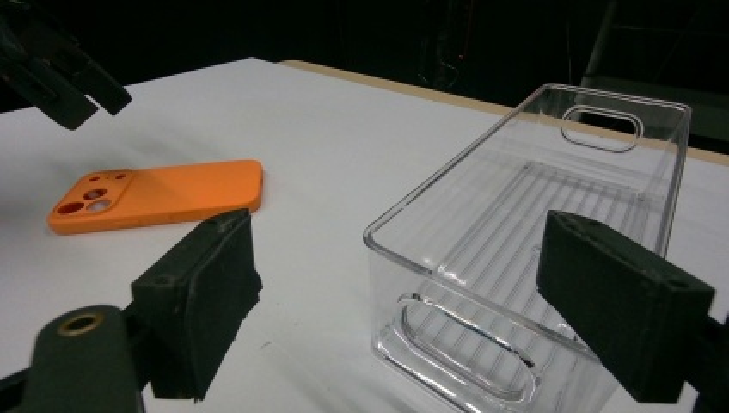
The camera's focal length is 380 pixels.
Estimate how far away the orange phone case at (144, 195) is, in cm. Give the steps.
Actual span ~ 15.0 cm
Edges: (57, 205), (262, 183)
Span in pixels = sqrt((262 - 57)**2 + (205 - 183)**2) = 206 px
Depth = focal length * actual span / span in pixels = 380 * 15.0 / 206 = 27.7 cm
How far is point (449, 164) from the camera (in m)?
0.198
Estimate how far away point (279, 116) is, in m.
0.457
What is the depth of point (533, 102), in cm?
28.5
